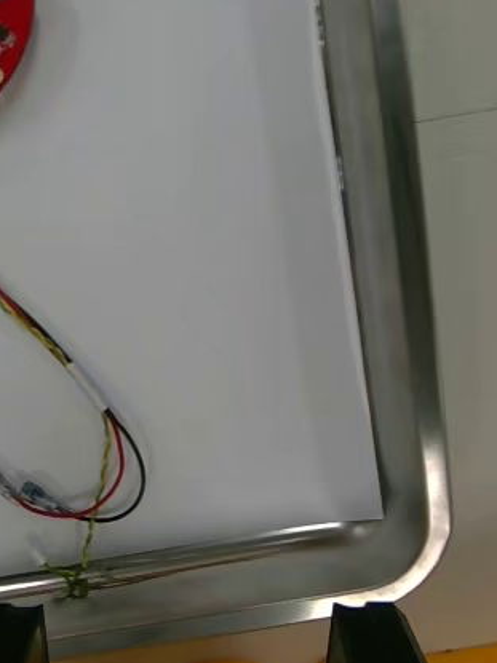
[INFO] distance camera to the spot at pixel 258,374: 10.4 inches
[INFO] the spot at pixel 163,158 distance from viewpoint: 9.4 inches
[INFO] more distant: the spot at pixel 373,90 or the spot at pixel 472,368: the spot at pixel 472,368
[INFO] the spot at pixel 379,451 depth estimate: 10.9 inches
